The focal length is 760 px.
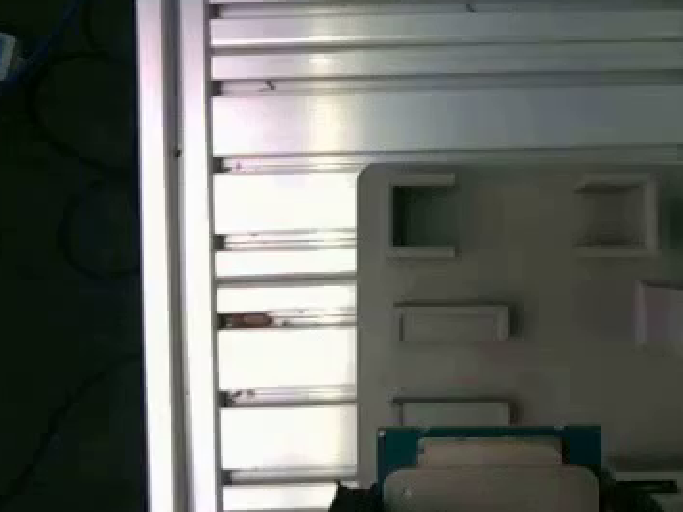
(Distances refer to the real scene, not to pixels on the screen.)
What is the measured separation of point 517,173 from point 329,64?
111mm

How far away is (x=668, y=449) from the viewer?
1.209ft

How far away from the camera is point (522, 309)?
0.375 metres

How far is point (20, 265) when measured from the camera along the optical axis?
1.251m

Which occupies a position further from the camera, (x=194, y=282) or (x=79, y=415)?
(x=79, y=415)

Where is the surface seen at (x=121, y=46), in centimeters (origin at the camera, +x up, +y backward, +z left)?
(32.7, -122.7, 33.9)

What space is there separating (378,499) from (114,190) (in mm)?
1149

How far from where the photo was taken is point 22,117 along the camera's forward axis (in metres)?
1.243

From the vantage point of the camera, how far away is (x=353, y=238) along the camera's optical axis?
0.391m

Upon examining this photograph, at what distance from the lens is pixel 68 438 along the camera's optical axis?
1254 mm

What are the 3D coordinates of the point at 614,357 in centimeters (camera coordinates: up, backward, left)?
(-5.1, -37.1, -13.8)

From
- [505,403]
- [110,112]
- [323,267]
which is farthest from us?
[110,112]

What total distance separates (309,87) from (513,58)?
10.6 centimetres

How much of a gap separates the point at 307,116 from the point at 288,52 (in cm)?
3.4

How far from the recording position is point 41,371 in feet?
4.115

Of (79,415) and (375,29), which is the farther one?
(79,415)

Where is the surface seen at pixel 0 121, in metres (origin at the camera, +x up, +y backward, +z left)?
(0.210, -1.246, 0.523)

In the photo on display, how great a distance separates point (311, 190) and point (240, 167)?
0.132 feet

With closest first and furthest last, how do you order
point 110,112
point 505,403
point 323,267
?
point 505,403, point 323,267, point 110,112

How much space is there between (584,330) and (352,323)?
11.7cm

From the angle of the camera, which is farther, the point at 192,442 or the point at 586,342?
the point at 192,442

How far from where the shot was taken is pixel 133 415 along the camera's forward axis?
1242 mm

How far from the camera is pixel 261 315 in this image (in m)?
0.398
